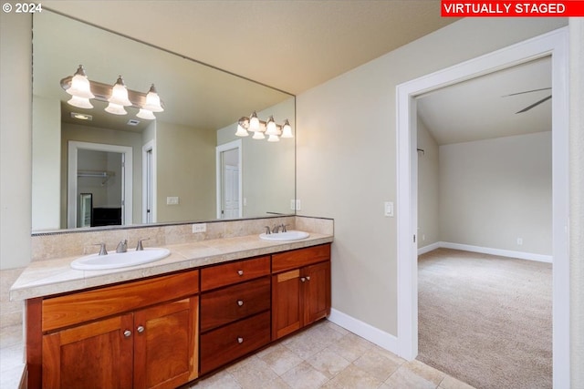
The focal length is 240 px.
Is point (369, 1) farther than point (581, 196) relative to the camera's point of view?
Yes

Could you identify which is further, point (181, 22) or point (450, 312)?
point (450, 312)

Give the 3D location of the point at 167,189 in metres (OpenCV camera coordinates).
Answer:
(-1.07, -0.04, 2.11)

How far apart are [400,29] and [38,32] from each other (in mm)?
2412

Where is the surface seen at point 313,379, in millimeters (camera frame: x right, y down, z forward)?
(150, 1296, 1711)

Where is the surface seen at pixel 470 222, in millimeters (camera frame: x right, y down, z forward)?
(3985, 632, 5461)

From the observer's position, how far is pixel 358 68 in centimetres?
227

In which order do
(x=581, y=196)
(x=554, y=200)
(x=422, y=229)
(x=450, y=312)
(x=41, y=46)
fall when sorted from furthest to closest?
(x=422, y=229) → (x=450, y=312) → (x=41, y=46) → (x=554, y=200) → (x=581, y=196)

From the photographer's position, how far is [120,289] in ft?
4.42

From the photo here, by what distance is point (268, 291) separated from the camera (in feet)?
6.52

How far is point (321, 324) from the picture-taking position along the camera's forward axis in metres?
2.45

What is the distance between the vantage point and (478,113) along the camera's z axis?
4.46 metres

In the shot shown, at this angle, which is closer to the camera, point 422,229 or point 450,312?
point 450,312

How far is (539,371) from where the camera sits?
1797 millimetres

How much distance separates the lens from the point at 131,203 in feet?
6.31

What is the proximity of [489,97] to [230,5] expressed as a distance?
4382mm

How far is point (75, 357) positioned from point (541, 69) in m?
5.30

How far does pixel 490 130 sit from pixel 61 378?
6684mm

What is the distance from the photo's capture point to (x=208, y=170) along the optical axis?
238 centimetres

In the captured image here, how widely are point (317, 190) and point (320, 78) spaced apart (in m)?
1.16

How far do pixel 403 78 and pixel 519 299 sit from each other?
311 centimetres

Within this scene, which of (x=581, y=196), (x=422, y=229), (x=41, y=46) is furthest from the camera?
(x=422, y=229)

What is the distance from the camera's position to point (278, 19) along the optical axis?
5.40ft
